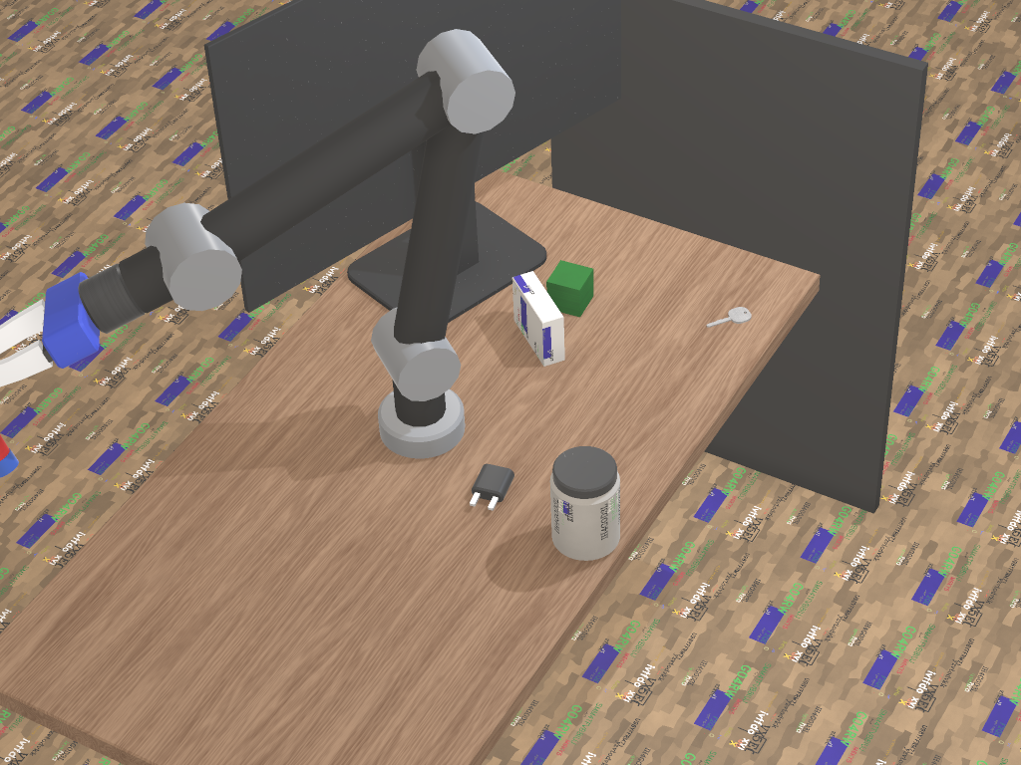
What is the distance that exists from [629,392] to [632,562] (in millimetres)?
788

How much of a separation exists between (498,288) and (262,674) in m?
0.663

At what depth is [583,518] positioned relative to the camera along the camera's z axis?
2.442m

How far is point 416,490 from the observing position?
2.585 metres

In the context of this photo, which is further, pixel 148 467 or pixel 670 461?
pixel 148 467

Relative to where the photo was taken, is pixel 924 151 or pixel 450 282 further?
pixel 924 151

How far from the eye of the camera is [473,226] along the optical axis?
9.256ft

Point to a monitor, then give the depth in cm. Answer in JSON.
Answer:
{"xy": [358, 65], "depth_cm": 256.9}

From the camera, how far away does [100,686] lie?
238.8 cm

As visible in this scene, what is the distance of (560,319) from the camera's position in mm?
2691

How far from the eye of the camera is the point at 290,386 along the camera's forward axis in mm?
2722

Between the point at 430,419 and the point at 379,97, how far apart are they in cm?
38.3

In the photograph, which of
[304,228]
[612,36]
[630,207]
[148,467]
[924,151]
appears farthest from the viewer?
[924,151]

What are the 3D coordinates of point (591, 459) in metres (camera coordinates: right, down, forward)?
(0.089, 0.085, 2.450)

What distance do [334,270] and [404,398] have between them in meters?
1.410

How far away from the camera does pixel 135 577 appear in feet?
8.209

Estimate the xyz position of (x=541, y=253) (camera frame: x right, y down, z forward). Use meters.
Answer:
(0.040, -0.166, 2.874)

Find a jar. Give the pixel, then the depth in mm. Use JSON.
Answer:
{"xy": [585, 503], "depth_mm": 2428}

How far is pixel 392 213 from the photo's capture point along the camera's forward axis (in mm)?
2743
